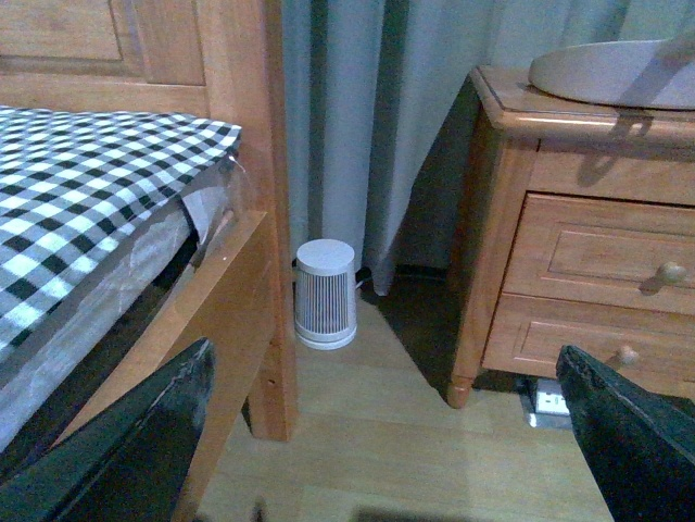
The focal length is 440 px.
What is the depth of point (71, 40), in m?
0.403
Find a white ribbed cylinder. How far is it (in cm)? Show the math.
Pixel: (327, 295)
Edges: (325, 239), (325, 349)
Span in pixels = 349 − 239 = 110 px
Real span ≈ 22.5 cm
Depth = focal length × real span ÷ span in pixels = 440 × 22.5 ÷ 110 = 90.0 cm
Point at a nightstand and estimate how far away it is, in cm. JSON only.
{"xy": [565, 250], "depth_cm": 53.7}
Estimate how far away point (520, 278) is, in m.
0.571
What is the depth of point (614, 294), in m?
0.548
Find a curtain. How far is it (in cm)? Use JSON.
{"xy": [369, 109], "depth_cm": 80.0}
